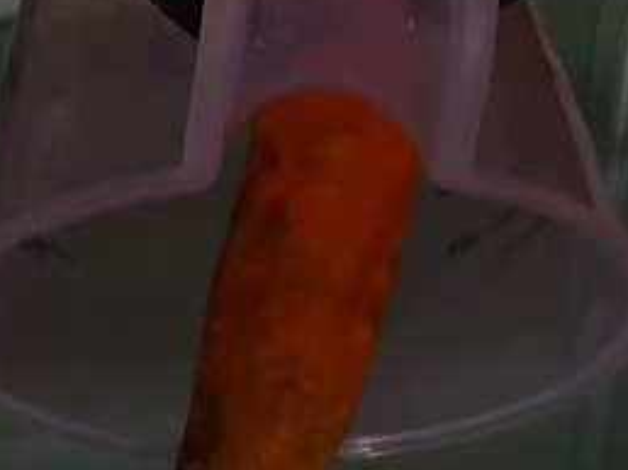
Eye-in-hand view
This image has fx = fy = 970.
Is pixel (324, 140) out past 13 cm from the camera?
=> no
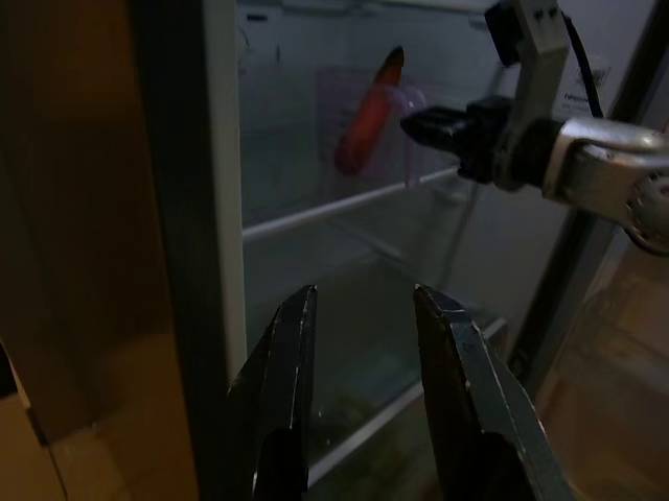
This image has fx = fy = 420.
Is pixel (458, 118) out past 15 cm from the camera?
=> yes
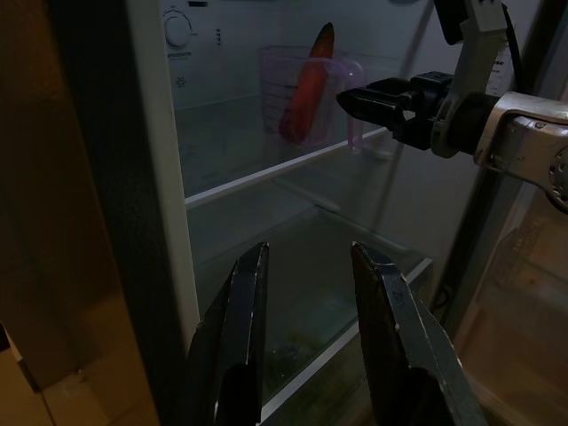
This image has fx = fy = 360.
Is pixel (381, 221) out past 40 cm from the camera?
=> yes
